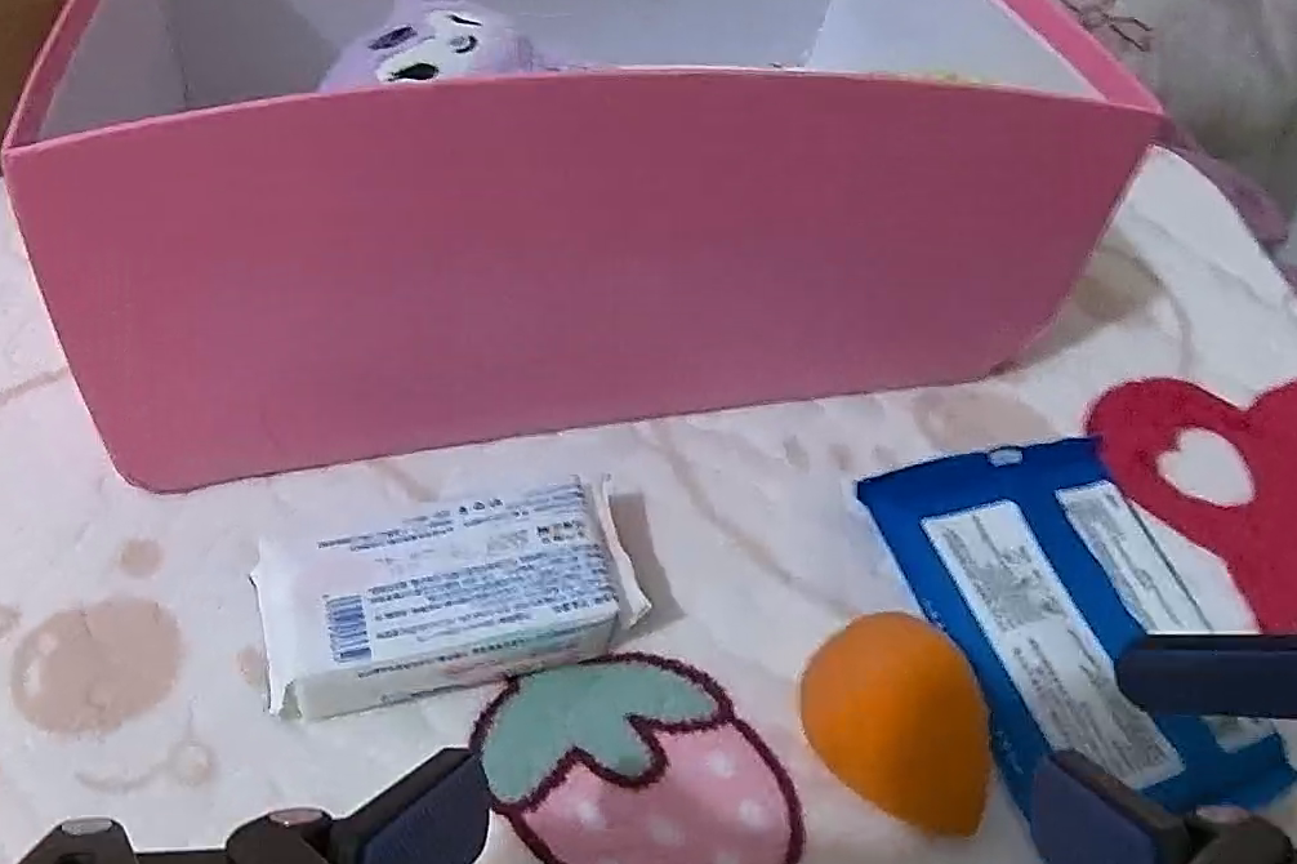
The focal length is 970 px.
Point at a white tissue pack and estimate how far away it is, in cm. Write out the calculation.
Position in the image: (454, 595)
Opposite edges: (430, 510), (465, 686)
Apparent size = √((465 - 430)² + (686 - 510)²) = 179 px
Physical size ≈ 4.1 cm
Distance from the camera = focal length · physical size / apparent size = 970 · 4.1 / 179 = 22.2 cm
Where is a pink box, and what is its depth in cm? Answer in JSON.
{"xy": [564, 259], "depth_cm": 20.9}
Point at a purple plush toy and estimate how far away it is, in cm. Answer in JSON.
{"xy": [428, 40], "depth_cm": 23.9}
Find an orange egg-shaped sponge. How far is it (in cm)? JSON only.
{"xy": [892, 724], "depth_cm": 20.0}
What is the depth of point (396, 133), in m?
0.17
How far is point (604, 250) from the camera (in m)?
0.21
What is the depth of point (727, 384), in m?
0.27
